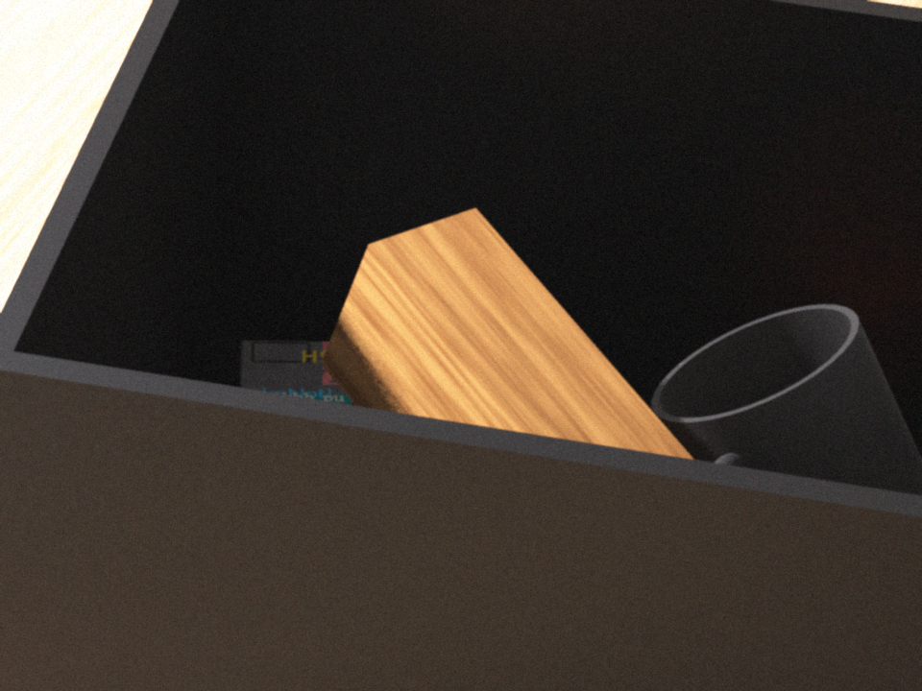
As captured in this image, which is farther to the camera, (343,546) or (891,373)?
(891,373)

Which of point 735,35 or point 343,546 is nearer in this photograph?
point 343,546

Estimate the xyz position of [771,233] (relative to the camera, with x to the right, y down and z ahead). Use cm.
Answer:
(13.1, -4.7, 123.9)

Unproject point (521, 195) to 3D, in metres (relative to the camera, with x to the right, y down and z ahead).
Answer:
(0.026, -0.064, 1.250)

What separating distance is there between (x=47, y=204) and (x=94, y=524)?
42.0 centimetres

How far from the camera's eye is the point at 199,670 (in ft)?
3.43

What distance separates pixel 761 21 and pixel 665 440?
0.22 meters

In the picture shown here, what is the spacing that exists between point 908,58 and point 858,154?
52 millimetres

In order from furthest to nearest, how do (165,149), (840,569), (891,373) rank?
1. (891,373)
2. (165,149)
3. (840,569)

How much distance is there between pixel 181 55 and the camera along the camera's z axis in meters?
1.16

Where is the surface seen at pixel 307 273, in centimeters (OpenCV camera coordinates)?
(-6.8, -3.2, 129.8)

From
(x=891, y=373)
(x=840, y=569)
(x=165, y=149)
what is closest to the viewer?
(x=840, y=569)

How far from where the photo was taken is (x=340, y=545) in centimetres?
99.3

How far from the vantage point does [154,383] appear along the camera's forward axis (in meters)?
0.97

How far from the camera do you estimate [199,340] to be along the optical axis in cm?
129.1

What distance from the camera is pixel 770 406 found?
40.91 inches

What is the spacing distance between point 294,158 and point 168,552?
294 millimetres

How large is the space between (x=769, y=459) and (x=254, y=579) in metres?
0.19

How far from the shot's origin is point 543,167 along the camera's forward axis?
4.063 feet

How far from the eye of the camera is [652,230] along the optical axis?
4.098 ft

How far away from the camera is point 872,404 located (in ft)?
3.47

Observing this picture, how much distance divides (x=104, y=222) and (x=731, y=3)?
0.27 m

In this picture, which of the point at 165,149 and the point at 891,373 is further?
the point at 891,373
